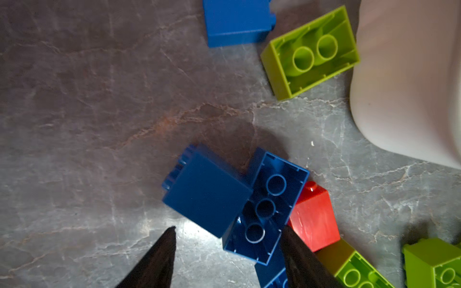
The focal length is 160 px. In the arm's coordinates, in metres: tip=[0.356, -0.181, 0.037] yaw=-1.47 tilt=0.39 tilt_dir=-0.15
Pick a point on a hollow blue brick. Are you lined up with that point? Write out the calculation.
Hollow blue brick: at (269, 212)
Where the gripper would land: (226, 229)
Offset right in the picture ≈ 0.028 m
Offset up in the picture ≈ 0.007 m
Picture right, in the arm's axes = (cos(yaw), sin(yaw)) = (cos(-1.47), sin(-1.47)) = (0.101, -0.995)
Picture up, in the arm's axes = (-sin(yaw), cos(yaw)) = (0.995, 0.101)
Move = offset right × picture right + offset up × picture up = 0.028 × (0.101, -0.995) + 0.007 × (0.995, 0.101) = (0.010, -0.027) m
New position = tip + move = (0.356, -0.181) + (0.010, -0.027) = (0.366, -0.208) m
Length of the move = √(0.010² + (-0.027)²) = 0.029 m
Lined up (within 0.02 m)? 0.029 ≥ 0.02, so no
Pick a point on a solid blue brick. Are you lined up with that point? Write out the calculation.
Solid blue brick: at (207, 194)
Where the gripper would land: (226, 229)
Offset right in the picture ≈ -0.012 m
Offset up in the picture ≈ 0.025 m
Picture right, in the arm's axes = (cos(yaw), sin(yaw)) = (cos(-1.47), sin(-1.47)) = (0.101, -0.995)
Picture up, in the arm's axes = (-sin(yaw), cos(yaw)) = (0.995, 0.101)
Move = offset right × picture right + offset up × picture up = -0.012 × (0.101, -0.995) + 0.025 × (0.995, 0.101) = (0.024, 0.014) m
New position = tip + move = (0.356, -0.181) + (0.024, 0.014) = (0.380, -0.167) m
Length of the move = √(0.024² + 0.014²) = 0.028 m
Lined up (within 0.02 m)? 0.028 ≥ 0.02, so no
